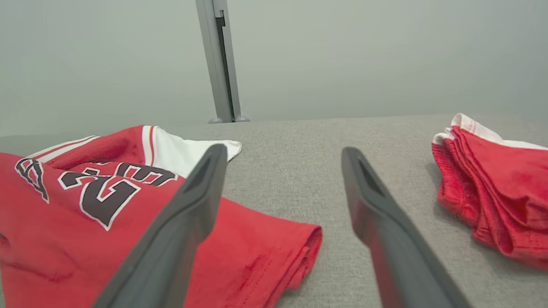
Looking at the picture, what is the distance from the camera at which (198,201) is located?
81 millimetres

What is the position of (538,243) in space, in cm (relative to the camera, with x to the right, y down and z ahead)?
(17.3, 5.9, 18.2)

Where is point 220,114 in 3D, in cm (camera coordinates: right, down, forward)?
(-13.8, -10.3, 76.0)

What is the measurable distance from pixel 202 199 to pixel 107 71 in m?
0.769

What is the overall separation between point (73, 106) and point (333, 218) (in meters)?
0.789

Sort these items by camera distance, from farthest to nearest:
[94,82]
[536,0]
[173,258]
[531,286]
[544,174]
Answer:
[94,82] > [536,0] > [544,174] > [531,286] > [173,258]

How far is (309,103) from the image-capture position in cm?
72.8

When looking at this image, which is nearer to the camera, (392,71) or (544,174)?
(544,174)

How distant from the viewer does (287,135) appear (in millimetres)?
400

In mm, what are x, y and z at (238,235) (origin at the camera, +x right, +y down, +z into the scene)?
(-25, 58, 215)

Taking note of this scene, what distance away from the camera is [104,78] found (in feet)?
2.364

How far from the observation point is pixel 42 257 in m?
0.220

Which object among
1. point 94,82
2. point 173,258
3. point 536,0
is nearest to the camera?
point 173,258

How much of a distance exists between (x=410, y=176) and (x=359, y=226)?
0.239m

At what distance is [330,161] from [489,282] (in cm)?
18.0

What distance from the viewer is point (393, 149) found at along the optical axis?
34.5 centimetres

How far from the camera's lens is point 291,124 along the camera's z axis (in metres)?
0.436

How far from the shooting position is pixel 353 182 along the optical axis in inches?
3.55

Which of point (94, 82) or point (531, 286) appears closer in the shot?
point (531, 286)

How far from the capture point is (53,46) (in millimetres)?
685

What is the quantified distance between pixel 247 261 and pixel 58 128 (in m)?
0.846

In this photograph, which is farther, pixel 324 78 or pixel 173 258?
pixel 324 78
